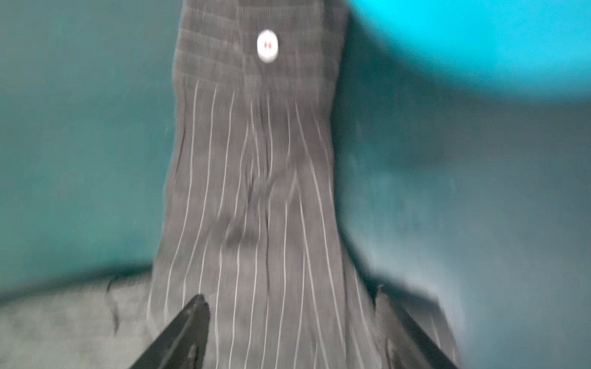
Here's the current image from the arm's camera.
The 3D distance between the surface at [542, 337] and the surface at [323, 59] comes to 18.7 cm.
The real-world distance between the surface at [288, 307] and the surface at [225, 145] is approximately 10.6 cm.
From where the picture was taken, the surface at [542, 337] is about 14.7 cm away.
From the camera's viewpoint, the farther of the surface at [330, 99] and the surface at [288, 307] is the surface at [288, 307].
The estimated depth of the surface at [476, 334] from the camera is 15.2 cm.
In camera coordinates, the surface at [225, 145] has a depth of 15.5 cm.
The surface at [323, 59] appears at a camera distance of 13.6 cm.
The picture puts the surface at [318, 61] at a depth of 13.6 cm.
